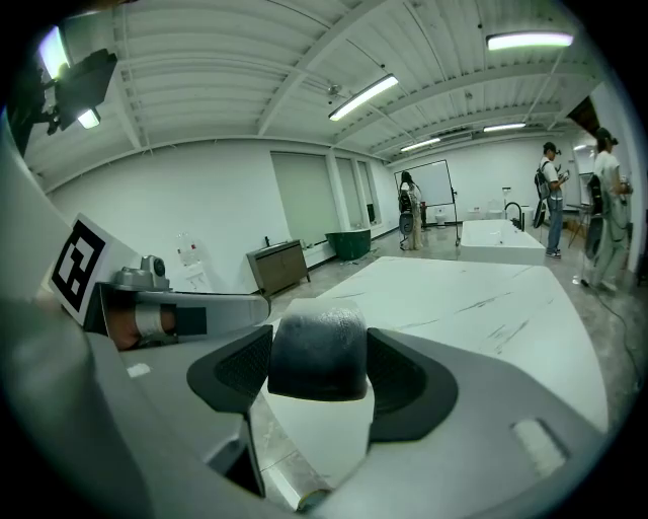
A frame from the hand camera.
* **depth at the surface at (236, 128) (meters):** 5.58
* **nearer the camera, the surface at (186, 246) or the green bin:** surface at (186, 246)
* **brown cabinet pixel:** (278, 265)
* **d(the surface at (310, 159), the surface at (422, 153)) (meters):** 10.41
